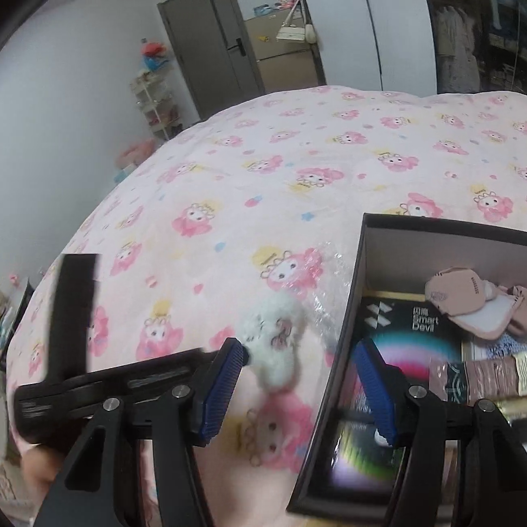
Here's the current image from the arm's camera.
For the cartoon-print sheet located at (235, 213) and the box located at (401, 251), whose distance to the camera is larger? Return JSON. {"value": "cartoon-print sheet"}
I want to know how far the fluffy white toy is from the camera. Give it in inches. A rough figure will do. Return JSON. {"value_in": 9}
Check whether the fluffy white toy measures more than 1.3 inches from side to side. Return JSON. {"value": true}
